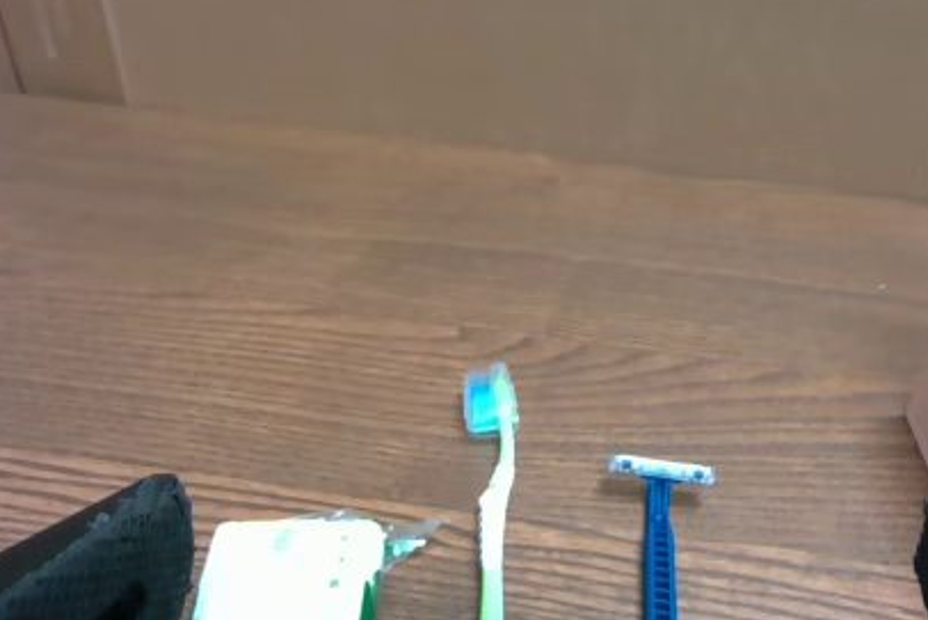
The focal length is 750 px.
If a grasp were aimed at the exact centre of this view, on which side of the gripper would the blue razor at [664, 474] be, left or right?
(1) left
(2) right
(2) right
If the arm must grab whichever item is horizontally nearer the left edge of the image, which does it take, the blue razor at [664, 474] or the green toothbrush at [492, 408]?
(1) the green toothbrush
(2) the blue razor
(1) the green toothbrush
